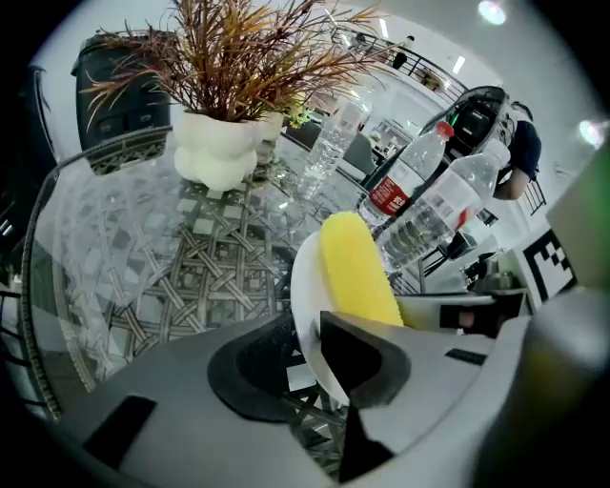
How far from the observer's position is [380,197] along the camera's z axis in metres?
0.24

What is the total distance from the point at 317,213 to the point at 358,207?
127mm

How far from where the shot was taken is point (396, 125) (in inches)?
103.35

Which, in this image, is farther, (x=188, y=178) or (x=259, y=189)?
(x=259, y=189)

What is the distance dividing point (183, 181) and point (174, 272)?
134 millimetres

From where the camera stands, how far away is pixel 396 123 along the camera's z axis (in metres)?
2.60

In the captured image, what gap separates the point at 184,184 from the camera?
0.492ft

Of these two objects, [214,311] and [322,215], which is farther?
[322,215]

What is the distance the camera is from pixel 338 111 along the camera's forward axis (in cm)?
19.6

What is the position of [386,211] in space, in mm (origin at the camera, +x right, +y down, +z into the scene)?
(147, -59, 241)

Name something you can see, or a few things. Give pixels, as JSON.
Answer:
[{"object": "corn", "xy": [355, 268]}]

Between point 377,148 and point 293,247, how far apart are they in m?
2.09

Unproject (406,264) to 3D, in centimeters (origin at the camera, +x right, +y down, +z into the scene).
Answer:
(14.7, 3.1, 18.5)

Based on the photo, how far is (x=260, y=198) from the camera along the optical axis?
19.5 centimetres

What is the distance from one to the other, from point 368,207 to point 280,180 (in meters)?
0.17

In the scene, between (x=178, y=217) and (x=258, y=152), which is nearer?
(x=178, y=217)

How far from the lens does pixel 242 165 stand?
148 mm

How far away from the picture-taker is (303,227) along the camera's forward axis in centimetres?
19.7
